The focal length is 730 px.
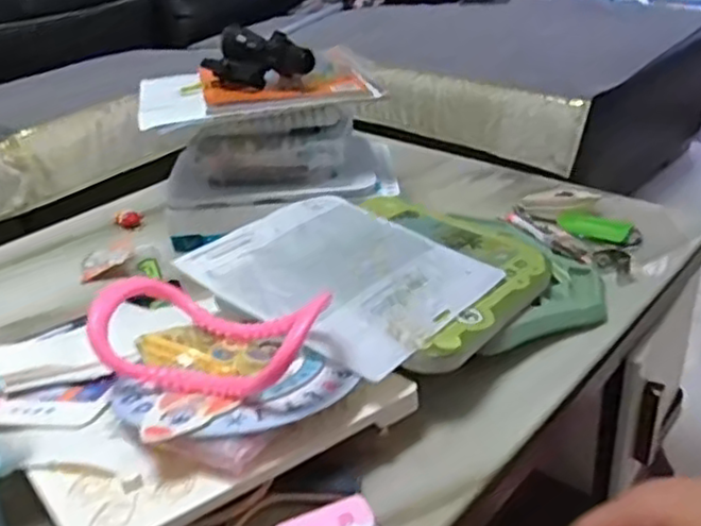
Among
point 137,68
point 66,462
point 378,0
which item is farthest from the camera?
point 378,0

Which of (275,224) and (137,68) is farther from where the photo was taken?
(137,68)

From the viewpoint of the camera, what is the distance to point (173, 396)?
57.0 cm

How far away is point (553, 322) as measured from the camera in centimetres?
72.2

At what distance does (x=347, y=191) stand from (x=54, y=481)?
499mm

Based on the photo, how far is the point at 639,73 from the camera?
2.03 meters

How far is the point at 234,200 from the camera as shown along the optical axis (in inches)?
37.01

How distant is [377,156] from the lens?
1031 mm

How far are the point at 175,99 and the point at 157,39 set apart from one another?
1584 millimetres

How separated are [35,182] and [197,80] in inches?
28.37

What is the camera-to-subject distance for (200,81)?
97.5 cm

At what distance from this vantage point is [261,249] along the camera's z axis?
729mm

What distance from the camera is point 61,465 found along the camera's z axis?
551mm

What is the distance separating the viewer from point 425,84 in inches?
68.01

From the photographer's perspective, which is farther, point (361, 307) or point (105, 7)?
point (105, 7)

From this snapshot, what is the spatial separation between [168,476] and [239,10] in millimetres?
2212

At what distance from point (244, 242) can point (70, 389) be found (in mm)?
212

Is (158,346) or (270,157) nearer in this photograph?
(158,346)

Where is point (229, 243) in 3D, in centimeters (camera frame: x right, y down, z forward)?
(-12.0, -1.9, 73.0)

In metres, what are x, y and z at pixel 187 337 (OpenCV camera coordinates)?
(-0.141, 0.064, 0.638)

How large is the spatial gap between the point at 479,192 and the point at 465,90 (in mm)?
612

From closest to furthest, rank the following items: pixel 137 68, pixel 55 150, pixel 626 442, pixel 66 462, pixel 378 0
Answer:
pixel 66 462 < pixel 626 442 < pixel 55 150 < pixel 137 68 < pixel 378 0

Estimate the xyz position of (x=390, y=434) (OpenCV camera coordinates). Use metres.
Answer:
(0.033, 0.139, 0.599)
